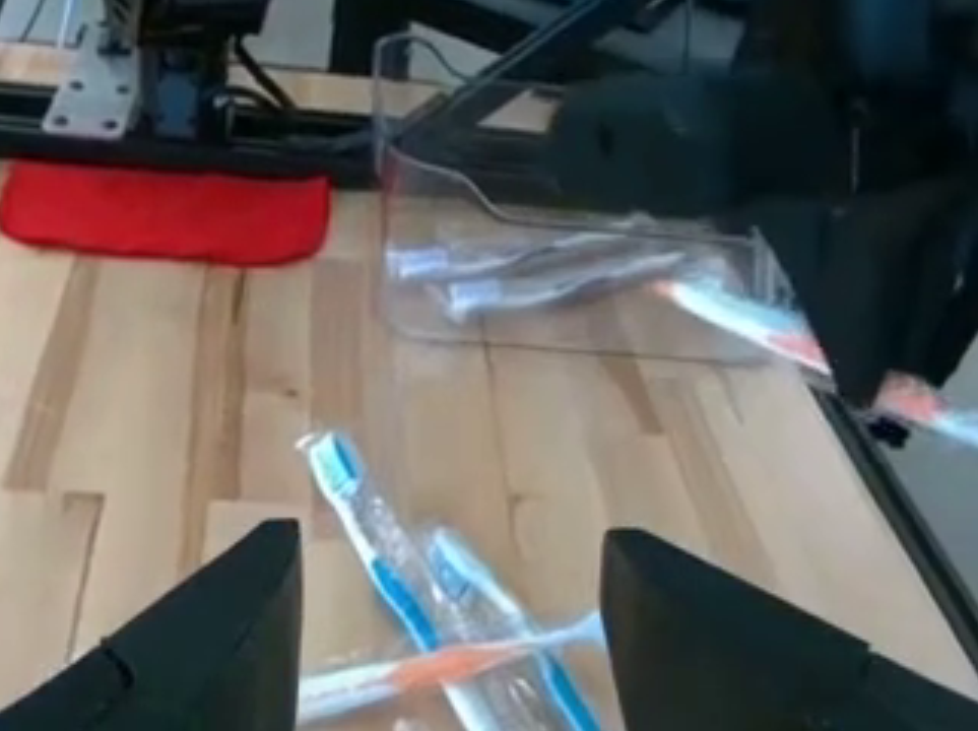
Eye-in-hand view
* **tool tip to the toothbrush at (339,689) (m):** 0.259
